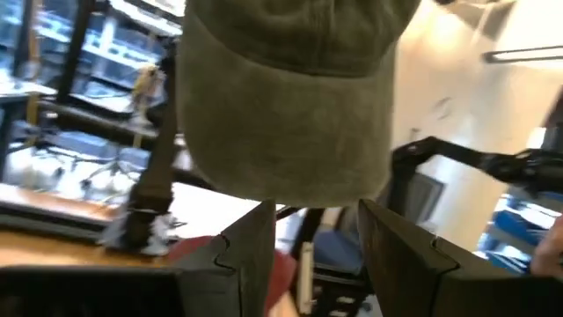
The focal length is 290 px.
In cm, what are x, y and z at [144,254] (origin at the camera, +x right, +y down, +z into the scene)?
(-28.7, 19.0, 58.2)

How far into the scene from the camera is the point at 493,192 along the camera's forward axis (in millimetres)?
2665

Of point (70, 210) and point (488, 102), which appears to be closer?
point (70, 210)

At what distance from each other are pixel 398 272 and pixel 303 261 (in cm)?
62.8

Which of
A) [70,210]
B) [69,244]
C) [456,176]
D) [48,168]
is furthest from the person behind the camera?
[456,176]

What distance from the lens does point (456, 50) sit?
2799 millimetres

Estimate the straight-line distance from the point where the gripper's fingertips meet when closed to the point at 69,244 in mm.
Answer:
633

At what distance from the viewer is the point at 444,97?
2909mm

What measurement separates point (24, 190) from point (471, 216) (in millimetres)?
3194

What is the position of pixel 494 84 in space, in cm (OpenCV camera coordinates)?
(205.7, -74.7, 275.3)

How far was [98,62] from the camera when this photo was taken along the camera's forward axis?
2.876 metres

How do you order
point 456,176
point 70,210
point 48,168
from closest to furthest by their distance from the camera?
point 70,210 → point 48,168 → point 456,176

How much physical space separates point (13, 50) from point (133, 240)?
3.168 metres

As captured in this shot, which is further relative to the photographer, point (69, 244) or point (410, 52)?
point (410, 52)

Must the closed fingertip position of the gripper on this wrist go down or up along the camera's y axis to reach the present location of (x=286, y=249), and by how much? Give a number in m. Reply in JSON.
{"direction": "down", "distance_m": 0.199}

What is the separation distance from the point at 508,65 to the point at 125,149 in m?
3.324

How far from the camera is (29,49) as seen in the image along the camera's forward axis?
2.583 meters

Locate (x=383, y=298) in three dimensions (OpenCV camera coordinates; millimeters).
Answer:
(28, 38, 79)

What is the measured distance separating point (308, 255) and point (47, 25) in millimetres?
3312

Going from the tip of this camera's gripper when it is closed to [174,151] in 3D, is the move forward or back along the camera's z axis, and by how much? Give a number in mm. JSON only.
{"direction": "forward", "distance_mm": 473}

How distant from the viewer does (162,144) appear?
0.572 m

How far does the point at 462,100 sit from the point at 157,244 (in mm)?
3176

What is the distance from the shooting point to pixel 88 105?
0.976 m

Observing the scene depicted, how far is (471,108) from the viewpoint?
284.4 cm

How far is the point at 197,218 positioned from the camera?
2.693ft

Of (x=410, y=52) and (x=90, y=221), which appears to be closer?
(x=90, y=221)

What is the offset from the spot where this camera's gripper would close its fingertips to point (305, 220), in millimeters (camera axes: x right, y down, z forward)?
(41, 121, 565)
